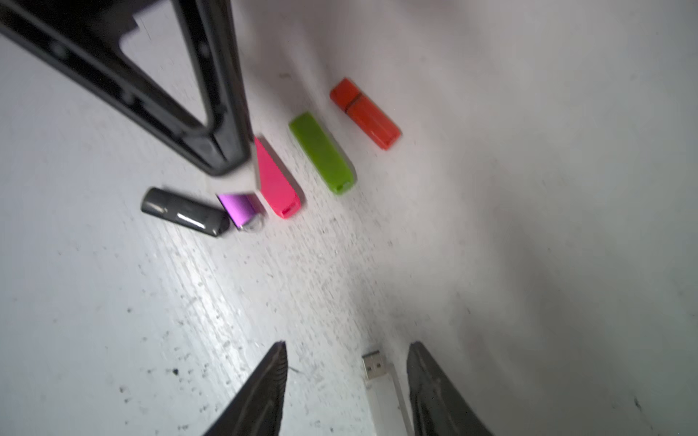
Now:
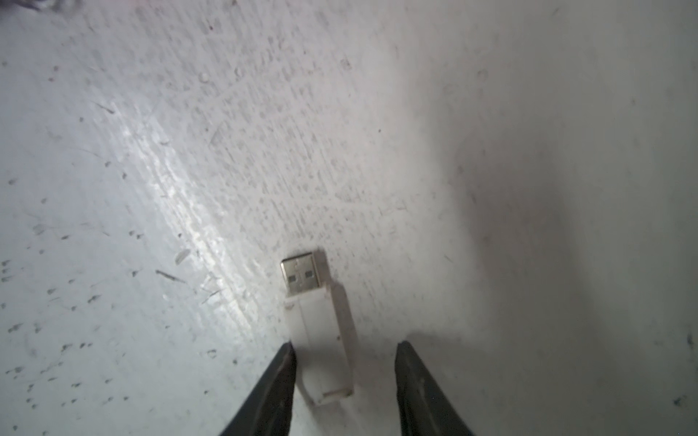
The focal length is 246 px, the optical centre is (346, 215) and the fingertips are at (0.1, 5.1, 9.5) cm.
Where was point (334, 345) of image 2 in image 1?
[396, 413]
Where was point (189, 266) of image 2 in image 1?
[306, 363]
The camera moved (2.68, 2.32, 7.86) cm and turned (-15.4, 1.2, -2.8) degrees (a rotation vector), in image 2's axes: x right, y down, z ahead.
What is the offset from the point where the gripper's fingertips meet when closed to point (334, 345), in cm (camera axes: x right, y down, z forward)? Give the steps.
In image 1: (396, 413)
Lens distortion: small
Corrected for the turn = (396, 413) rotated by (15.4, -1.2, 2.8) degrees = (377, 323)
Shift in x = 377 − 334 = 43 px
Pixels from centre = 377 − 346 = 31 px
Depth = (focal length × move right − pixels from centre × move ahead) ÷ shift = (246 × 2.68 − 31 × 7.86) ÷ 43 = (659.28 − 243.66) ÷ 43 = 415.62 ÷ 43 = 9.7 cm
Right of the camera ≈ -0.5 cm
Down from the camera ≈ 4.8 cm
Offset = (right, down, depth) − fingertips = (-0.5, 4.8, 9.7) − (0.1, 5.1, 9.5) = (-0.6, -0.3, 0.2) cm
Between the fingers? yes
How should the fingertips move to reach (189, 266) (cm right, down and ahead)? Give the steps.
In image 1: (306, 363)
Lens distortion: small
Corrected for the turn = (306, 363) rotated by (15.4, -1.2, 2.8) degrees = (300, 282)
Shift in x = 300 − 189 = 111 px
Pixels from centre = 300 − 346 = -46 px
Depth = (focal length × move right − pixels from centre × move ahead) ÷ shift = (246 × 2.68 − (-46) × 7.86) ÷ 111 = (659.28 − (-361.56)) ÷ 111 = 1020.84 ÷ 111 = 9.2 cm
Right of the camera = (x − centre x) × depth ÷ focal length = (189 − 346) × 9.2 ÷ 246 = -5.9 cm
Down from the camera = (y − centre y) × depth ÷ focal length = (266 − 215) × 9.2 ÷ 246 = 1.9 cm
Offset = (right, down, depth) − fingertips = (-5.9, 1.9, 9.2) − (0.1, 5.1, 9.5) = (-6.0, -3.2, -0.3) cm
Between the fingers? no
